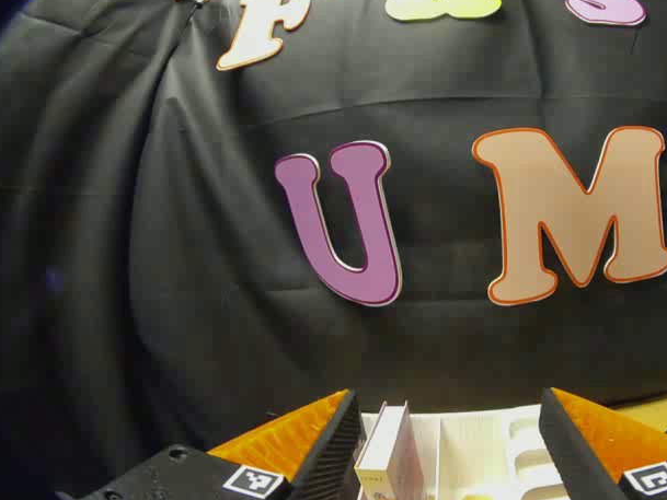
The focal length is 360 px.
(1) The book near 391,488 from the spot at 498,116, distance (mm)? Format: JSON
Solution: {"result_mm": 566}
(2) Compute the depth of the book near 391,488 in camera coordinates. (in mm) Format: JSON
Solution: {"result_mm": 233}
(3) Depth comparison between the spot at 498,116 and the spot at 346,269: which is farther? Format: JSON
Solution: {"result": "spot at 346,269"}
